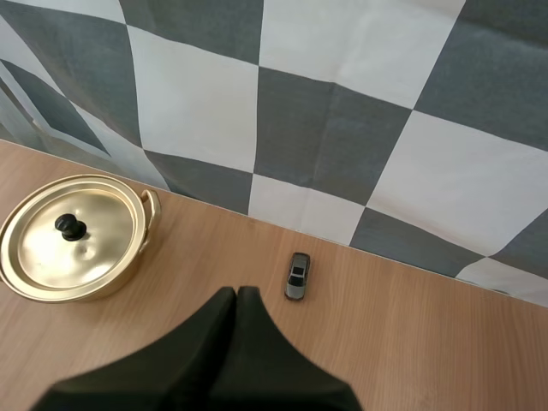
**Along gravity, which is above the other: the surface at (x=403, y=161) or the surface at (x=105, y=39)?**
the surface at (x=105, y=39)

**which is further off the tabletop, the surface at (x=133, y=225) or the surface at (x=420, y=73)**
the surface at (x=420, y=73)

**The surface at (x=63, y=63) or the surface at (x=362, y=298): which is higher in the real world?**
the surface at (x=63, y=63)

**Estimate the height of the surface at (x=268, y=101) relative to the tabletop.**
about 19.2cm

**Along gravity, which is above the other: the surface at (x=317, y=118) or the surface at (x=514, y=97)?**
the surface at (x=514, y=97)

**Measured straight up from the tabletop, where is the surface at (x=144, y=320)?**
about 0.0cm

